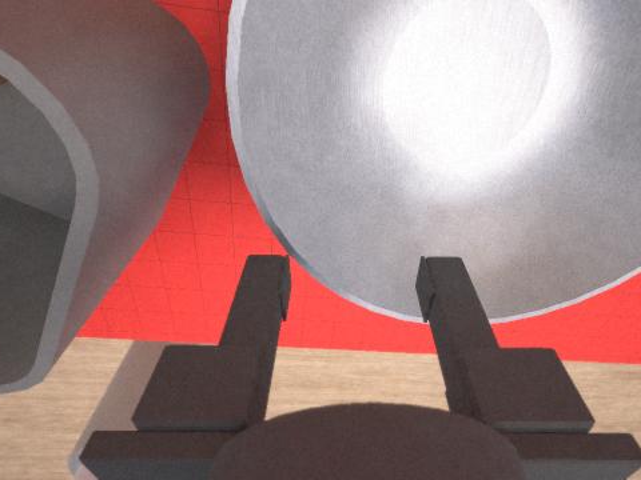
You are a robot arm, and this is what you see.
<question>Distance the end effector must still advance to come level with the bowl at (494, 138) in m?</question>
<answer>~0.059 metres</answer>
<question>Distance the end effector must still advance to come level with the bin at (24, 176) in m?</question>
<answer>~0.052 metres</answer>
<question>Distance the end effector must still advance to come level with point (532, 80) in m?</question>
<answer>~0.060 metres</answer>
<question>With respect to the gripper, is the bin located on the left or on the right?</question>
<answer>left</answer>
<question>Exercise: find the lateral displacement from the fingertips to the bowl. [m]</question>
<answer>right by 0.064 metres</answer>
